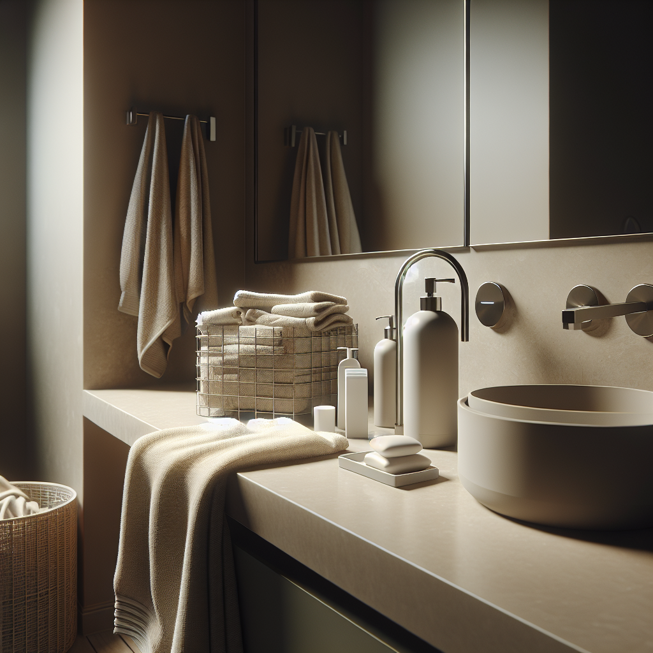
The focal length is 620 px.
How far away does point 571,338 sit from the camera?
3.39ft

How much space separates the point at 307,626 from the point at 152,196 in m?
1.33

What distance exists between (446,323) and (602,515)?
439 mm

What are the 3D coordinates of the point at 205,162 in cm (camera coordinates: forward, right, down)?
(188, -37, -50)

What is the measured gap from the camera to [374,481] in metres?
0.85

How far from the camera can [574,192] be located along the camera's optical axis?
1010mm

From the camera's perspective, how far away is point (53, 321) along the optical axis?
209 cm

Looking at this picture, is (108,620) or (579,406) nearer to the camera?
(579,406)

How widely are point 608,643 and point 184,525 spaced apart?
2.03 ft

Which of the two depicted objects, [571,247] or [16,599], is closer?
[571,247]

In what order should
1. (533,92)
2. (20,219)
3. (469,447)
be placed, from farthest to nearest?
(20,219) > (533,92) > (469,447)

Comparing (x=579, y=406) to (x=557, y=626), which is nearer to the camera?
(x=557, y=626)

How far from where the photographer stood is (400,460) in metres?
0.85

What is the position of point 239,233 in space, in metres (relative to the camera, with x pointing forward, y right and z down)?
(2.03, -0.28, -0.30)

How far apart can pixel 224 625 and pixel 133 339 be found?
3.81 feet

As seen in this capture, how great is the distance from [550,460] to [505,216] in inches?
24.4

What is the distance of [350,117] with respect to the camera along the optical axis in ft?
5.01

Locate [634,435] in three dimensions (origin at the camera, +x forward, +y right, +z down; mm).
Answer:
(608, 301, 106)

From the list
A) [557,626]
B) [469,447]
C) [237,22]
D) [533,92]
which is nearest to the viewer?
[557,626]

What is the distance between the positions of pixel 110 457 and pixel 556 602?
1.64 meters

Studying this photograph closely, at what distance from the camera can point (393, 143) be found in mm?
1396

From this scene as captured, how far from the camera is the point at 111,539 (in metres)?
1.93

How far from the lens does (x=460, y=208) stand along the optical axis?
1.23 meters
